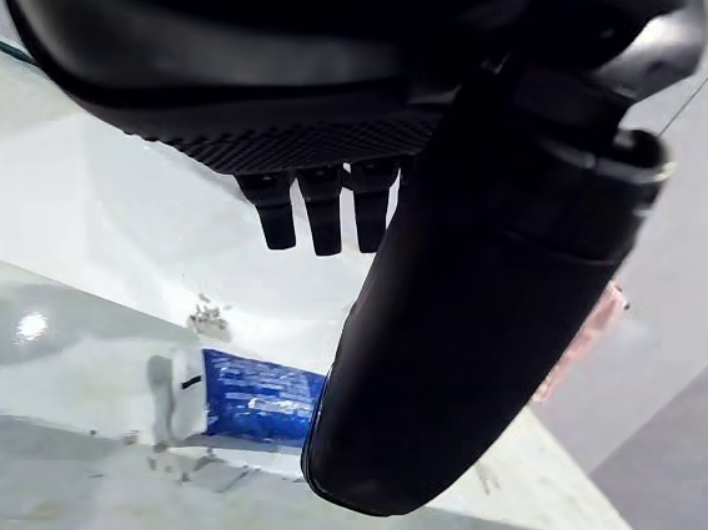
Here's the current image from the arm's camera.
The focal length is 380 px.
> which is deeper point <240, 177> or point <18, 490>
point <18, 490>
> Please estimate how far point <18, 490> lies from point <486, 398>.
about 198 mm
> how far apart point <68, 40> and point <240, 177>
about 52 mm
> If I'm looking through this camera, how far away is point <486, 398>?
about 61 mm
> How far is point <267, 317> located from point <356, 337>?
about 483 mm
